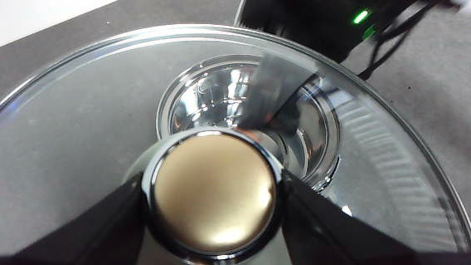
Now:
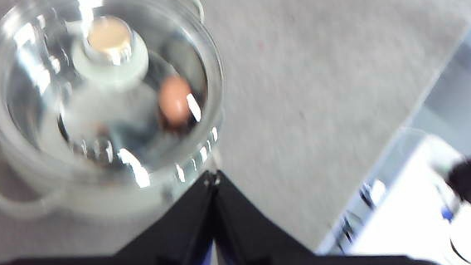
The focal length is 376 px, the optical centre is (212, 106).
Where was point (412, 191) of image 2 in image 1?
out of view
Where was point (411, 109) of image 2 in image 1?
out of view
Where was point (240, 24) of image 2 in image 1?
hidden
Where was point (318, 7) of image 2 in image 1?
[438, 77]
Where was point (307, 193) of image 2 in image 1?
hidden
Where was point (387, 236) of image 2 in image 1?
out of view
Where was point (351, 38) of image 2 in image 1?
out of view
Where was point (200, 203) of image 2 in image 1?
on the gripper
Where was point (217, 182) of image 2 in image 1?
on the gripper
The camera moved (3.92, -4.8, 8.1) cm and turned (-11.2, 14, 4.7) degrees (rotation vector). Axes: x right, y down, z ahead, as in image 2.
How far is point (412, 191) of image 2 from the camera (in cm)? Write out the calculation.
In image 1: out of view, so can't triangulate
Depth ~ 54.7 cm
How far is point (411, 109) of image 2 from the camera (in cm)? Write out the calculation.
In image 1: out of view, so can't triangulate
Depth ~ 61.7 cm
